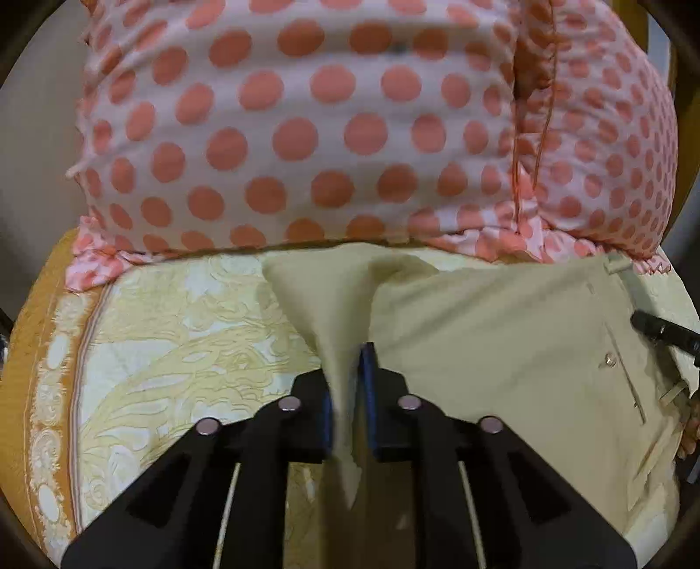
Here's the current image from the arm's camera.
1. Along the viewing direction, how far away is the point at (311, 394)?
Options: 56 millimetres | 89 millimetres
89 millimetres
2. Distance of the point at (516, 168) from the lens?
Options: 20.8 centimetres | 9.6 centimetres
20.8 centimetres
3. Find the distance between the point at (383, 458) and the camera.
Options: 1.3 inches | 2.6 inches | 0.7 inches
2.6 inches
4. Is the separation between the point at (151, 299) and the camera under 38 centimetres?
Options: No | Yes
Yes
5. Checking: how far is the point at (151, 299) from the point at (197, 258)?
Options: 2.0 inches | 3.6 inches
2.0 inches
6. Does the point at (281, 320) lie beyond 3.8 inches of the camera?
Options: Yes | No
Yes
